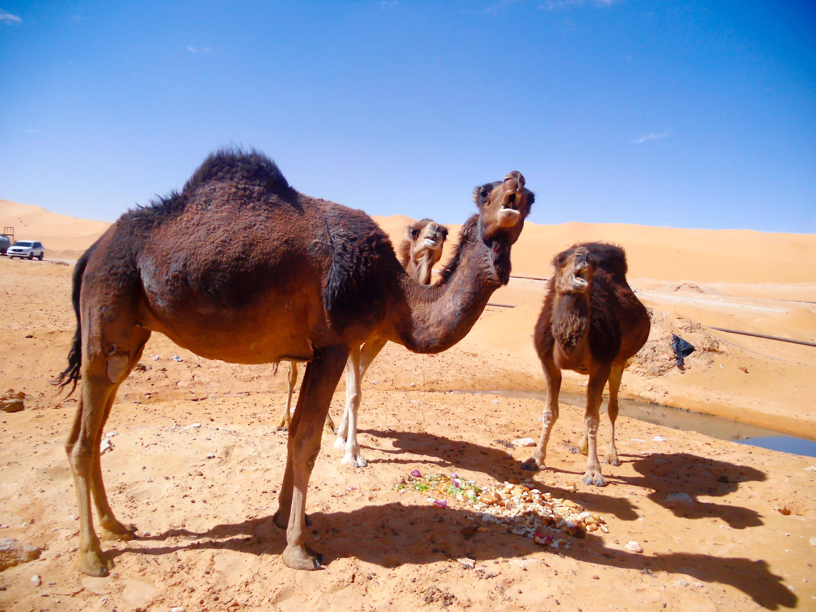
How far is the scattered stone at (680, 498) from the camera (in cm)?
582.8
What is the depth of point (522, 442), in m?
7.318
